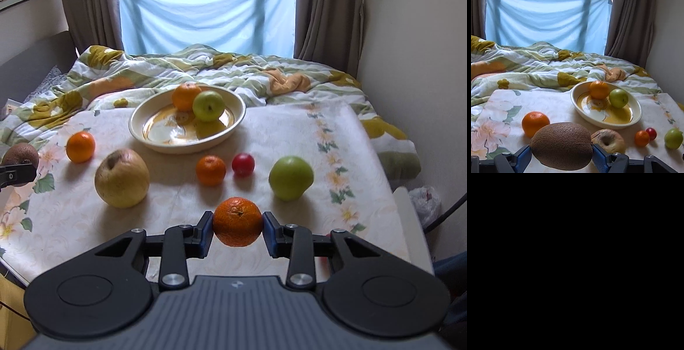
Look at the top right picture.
Measured from the camera, point (494, 107) is 0.35 m away.
The distance separating the kiwi at pixel (561, 146) and point (551, 10) is roughly 1.55 m.
A string stretched from point (670, 78) to point (595, 1) would measure 1.03 m.
The photo places point (551, 10) at a depth of 1.40 m.
Seen from the camera, the kiwi at pixel (561, 146) lies at a depth of 0.11 m.
Taking depth into account, point (494, 107) and point (651, 145) are 0.41 m apart.
The distance between the lens and point (595, 1) is 1.40 m.
Point (528, 23) has a depth from the camera of 1.43 m.
